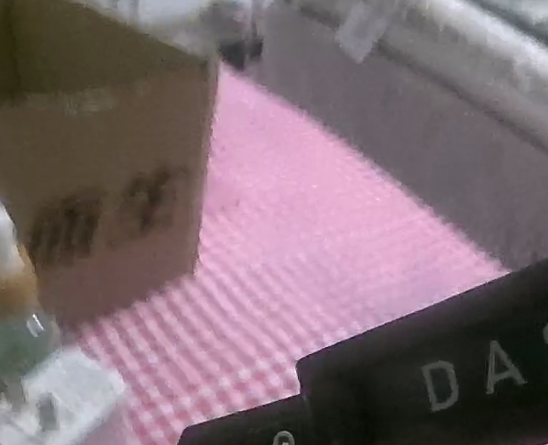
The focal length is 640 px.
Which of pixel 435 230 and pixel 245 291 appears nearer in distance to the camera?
pixel 245 291

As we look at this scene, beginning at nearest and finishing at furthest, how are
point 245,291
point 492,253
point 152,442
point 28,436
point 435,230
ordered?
1. point 28,436
2. point 152,442
3. point 245,291
4. point 435,230
5. point 492,253

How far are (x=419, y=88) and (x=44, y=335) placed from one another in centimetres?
56.7

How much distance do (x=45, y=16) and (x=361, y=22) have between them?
437mm

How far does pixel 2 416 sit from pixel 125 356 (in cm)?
8.9

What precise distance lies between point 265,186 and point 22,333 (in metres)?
0.220

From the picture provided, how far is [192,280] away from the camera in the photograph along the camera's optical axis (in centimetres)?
30.9

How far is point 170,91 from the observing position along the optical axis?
0.234 m

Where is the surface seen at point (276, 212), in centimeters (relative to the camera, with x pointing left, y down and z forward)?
(-0.2, -0.6, 36.8)

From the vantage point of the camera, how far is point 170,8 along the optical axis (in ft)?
6.760

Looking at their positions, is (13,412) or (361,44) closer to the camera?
(13,412)

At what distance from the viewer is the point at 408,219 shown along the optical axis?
38.8 cm

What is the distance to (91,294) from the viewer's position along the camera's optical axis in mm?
263

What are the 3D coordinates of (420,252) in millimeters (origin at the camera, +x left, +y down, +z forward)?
(-84, 16, 362)

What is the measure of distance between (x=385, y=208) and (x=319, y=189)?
0.043 m

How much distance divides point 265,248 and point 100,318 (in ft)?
0.330

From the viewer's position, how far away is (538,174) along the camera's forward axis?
0.593 meters

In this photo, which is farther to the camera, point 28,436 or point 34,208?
point 34,208

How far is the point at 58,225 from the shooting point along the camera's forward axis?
9.08 inches

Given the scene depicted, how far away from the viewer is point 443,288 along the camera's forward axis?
339mm

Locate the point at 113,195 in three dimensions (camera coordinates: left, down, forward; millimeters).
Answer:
(61, -11, 241)

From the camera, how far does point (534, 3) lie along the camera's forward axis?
0.802 meters

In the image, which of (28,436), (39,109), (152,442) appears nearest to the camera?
(28,436)
